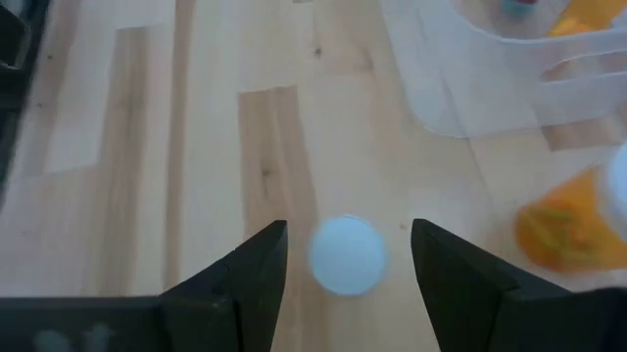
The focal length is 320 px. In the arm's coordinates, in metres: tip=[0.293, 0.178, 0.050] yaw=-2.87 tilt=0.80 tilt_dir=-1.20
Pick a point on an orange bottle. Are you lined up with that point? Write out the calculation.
Orange bottle: pixel (571, 225)
Spot straight below the gripper: (347, 260)
Error right in the picture ≈ 0.090 m
Error up in the picture ≈ 0.006 m
Picture right, in the arm's axes = (cos(yaw), sin(yaw)) = (cos(-2.87), sin(-2.87)) = (-0.963, -0.268)
Picture up, in the arm's axes = (-sin(yaw), cos(yaw)) = (0.268, -0.963)
Move = error right × picture right + error up × picture up = 0.090 × (-0.963, -0.268) + 0.006 × (0.268, -0.963) = (-0.085, -0.030) m
Goal = tip + move = (0.293, 0.178) + (-0.085, -0.030) = (0.208, 0.148) m
Distance to move = √((-0.085)² + (-0.030)²) = 0.090 m
Lined up (within 0.02 m)? 0.090 ≥ 0.02, so no
